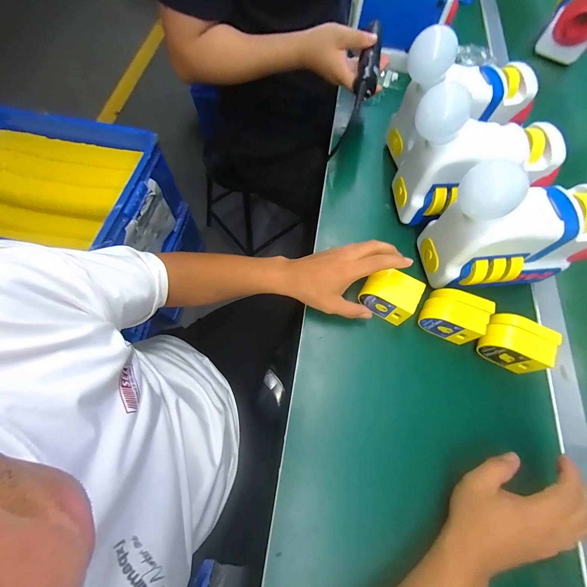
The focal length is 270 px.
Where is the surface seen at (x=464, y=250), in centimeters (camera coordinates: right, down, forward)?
(21.4, -5.4, 34.3)

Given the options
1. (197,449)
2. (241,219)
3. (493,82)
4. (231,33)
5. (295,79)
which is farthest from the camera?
(241,219)

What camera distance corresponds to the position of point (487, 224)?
1.047ft

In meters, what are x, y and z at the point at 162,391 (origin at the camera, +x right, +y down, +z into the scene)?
(-0.167, 0.124, 0.349)

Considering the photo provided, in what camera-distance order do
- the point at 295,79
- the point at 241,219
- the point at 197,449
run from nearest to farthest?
the point at 197,449
the point at 295,79
the point at 241,219

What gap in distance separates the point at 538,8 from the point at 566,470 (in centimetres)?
248.5

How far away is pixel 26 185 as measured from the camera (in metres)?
0.780

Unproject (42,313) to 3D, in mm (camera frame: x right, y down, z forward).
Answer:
(-194, 16, 212)

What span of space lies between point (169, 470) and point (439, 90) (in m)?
0.530

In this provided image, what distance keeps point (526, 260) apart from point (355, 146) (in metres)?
0.359

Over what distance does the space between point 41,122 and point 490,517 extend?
1279 millimetres

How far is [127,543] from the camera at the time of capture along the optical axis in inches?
9.07

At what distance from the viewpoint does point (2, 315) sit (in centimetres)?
18.8

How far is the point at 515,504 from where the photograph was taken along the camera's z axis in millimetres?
271

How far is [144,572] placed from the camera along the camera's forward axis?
0.219 m

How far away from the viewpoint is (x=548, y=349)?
0.341 m

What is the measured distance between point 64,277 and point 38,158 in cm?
84.8

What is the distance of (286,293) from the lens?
14.98 inches

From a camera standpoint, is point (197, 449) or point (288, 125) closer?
point (197, 449)

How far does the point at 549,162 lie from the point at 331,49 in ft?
1.221

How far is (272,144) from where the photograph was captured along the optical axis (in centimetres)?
68.4

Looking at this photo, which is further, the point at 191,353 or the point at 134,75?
the point at 134,75
